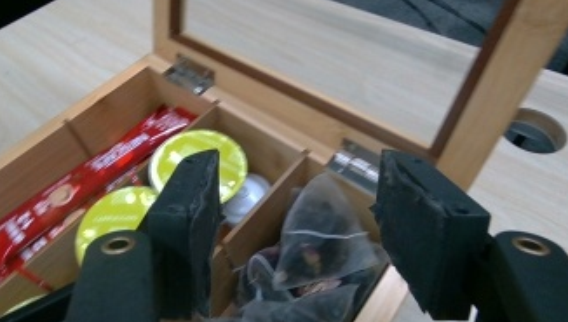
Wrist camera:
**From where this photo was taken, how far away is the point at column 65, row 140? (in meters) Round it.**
0.24 m.

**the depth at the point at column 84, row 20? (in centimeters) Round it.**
44 cm.

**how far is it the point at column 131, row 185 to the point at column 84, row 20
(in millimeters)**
336 mm.

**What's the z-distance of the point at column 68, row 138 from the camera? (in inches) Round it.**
9 in.

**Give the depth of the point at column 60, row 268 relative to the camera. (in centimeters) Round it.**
19 cm.

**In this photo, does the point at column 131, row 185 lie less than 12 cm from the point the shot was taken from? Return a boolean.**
False

